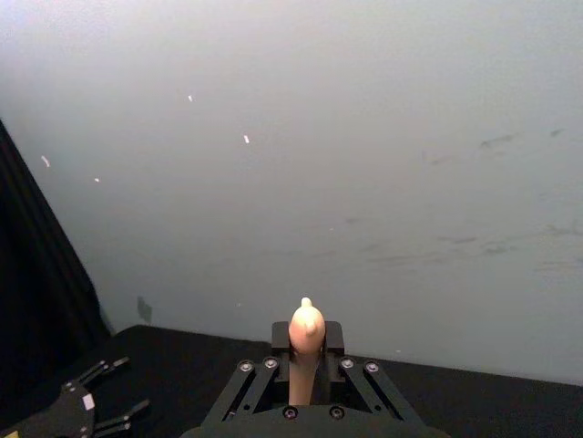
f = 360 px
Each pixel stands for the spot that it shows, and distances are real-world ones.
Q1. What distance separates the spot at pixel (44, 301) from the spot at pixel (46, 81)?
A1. about 55.2 cm

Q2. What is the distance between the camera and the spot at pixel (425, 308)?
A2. about 46.7 cm

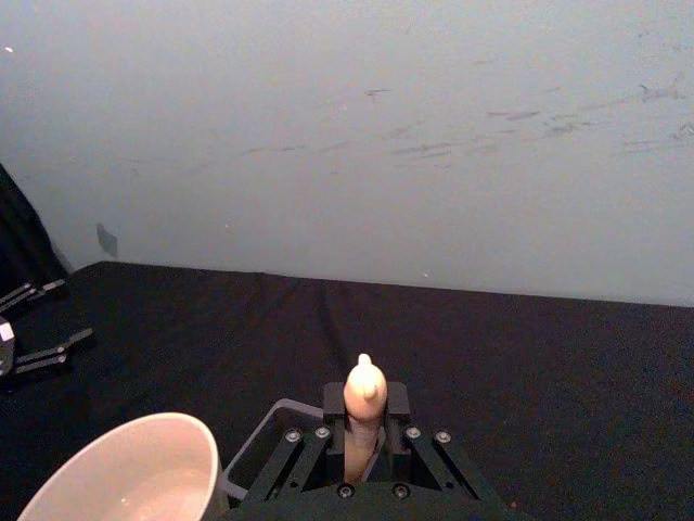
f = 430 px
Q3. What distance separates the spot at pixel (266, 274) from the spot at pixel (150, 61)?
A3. about 30.2 cm

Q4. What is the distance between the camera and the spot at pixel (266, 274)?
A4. about 60.9 cm

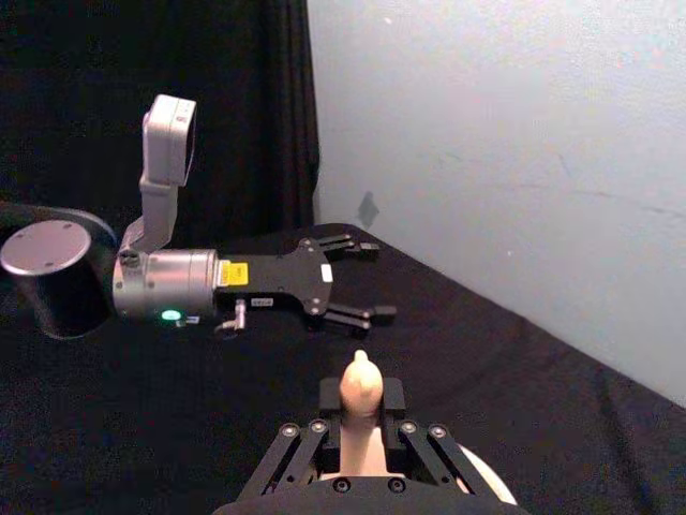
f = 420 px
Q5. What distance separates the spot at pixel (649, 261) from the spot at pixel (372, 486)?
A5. about 42.8 cm

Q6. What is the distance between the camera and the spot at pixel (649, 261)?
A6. about 40.6 cm

